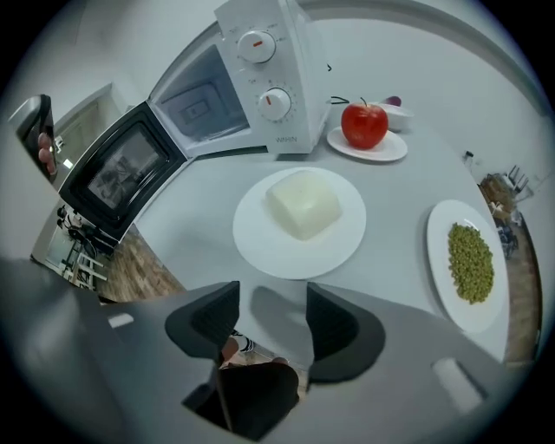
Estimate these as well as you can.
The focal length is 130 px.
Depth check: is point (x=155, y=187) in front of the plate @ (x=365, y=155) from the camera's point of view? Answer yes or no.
no

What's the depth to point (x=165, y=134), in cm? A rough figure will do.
Around 28 cm.

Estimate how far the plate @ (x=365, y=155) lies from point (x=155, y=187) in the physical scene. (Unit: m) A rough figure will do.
It comes to 0.54 m.

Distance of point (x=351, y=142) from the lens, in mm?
It's about 184 mm away.

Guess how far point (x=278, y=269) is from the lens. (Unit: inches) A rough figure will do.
About 5 in from the camera.

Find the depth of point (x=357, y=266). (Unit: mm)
The camera is 109 mm from point (x=357, y=266).

